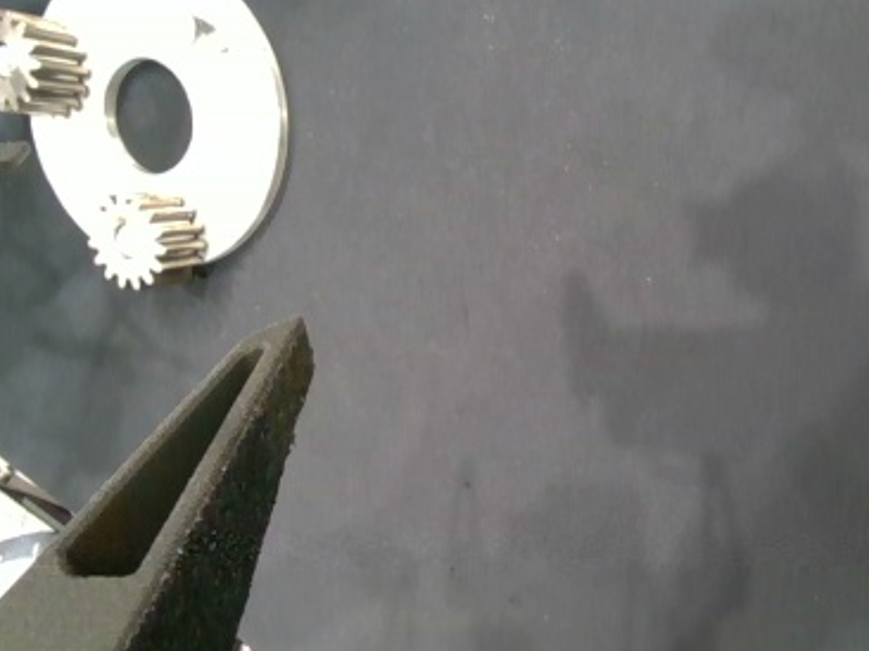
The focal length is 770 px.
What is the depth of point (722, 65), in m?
0.283
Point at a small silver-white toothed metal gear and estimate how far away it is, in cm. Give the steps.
Position in the image: (27, 65)
Opposite edges: (19, 111), (33, 17)
Size in the image = √((33 − 19)² + (111 − 17)²) = 95 px
Real size ≈ 4.0 cm
Depth = focal length × real size ÷ size in the image = 770 × 4.0 ÷ 95 = 32.4 cm
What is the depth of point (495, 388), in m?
0.339
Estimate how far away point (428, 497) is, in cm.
36.2
